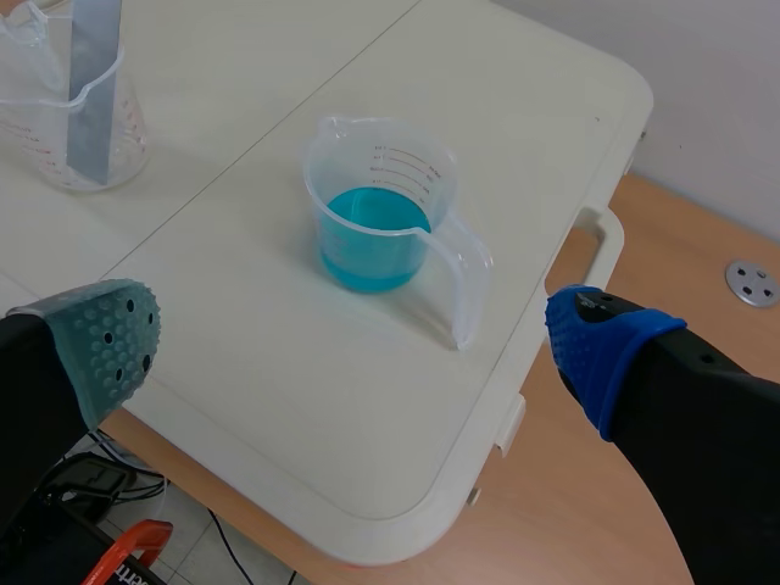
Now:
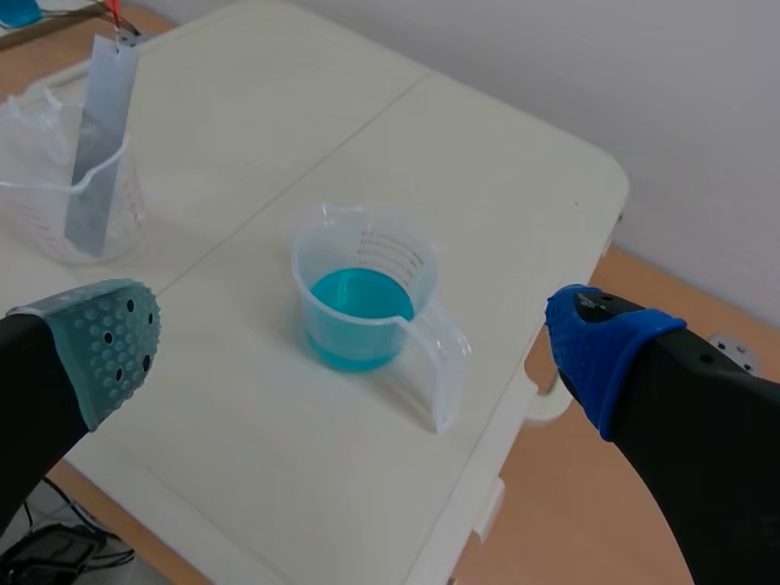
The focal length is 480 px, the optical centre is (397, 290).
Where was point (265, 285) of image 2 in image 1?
[276, 209]
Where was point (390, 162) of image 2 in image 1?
[400, 80]
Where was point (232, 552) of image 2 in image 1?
[259, 466]
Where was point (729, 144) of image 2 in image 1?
[763, 52]
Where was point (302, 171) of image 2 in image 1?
[308, 91]
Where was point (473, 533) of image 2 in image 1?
[495, 446]
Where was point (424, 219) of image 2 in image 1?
[438, 139]
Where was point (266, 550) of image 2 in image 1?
[292, 464]
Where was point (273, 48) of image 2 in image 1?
out of view
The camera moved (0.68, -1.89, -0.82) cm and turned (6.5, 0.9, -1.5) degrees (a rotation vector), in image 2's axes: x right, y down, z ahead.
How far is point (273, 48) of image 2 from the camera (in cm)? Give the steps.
Same point in image 1: out of view, so can't triangulate
Depth by eye ≈ 56.3 cm
